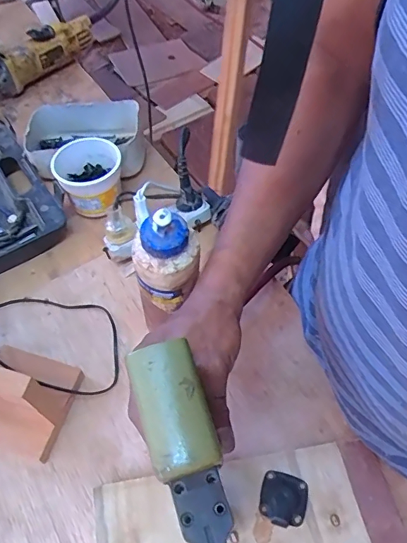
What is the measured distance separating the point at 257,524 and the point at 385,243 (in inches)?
12.17

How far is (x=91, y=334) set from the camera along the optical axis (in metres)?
0.539

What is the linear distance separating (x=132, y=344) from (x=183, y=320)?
201mm

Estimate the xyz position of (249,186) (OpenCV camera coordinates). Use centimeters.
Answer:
(3.8, -7.1, 38.4)

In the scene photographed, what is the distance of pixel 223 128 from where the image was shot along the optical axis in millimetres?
1126

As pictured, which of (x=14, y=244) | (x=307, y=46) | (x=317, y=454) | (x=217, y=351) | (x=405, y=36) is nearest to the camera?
(x=405, y=36)

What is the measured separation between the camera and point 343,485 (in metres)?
0.445

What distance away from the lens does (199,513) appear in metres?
0.259

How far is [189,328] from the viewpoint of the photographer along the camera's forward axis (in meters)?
0.341

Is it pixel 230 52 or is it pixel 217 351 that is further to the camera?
pixel 230 52

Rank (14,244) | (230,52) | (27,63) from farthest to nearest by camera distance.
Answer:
(230,52), (27,63), (14,244)

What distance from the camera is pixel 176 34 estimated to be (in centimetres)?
234.4

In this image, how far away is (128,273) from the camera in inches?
22.98

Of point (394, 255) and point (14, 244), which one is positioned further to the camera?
point (14, 244)

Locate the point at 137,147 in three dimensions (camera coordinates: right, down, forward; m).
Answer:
(-0.098, -0.180, 0.660)

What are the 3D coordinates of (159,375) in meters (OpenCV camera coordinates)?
(-0.028, 0.066, 0.283)

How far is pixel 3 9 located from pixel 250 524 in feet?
3.922

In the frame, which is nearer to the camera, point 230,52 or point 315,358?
point 315,358

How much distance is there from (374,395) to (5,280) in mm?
465

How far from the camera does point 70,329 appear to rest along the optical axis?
0.543 meters

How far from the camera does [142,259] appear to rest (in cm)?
38.6

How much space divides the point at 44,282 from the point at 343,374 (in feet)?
1.275

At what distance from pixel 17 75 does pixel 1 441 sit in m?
0.641
